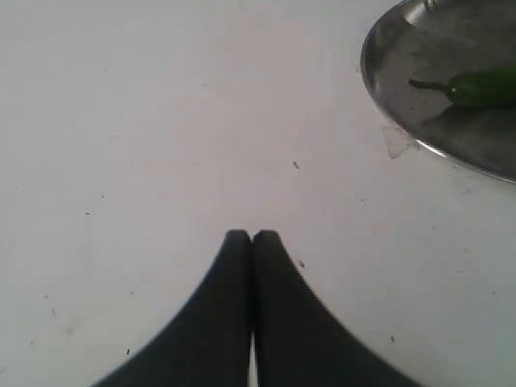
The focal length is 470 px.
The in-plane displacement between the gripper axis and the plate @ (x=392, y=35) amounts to 117 millimetres right and 14 millimetres up.
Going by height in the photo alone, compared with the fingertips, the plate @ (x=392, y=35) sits higher.
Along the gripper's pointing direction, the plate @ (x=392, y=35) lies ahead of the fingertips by 293 millimetres.
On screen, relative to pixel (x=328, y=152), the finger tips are lower.
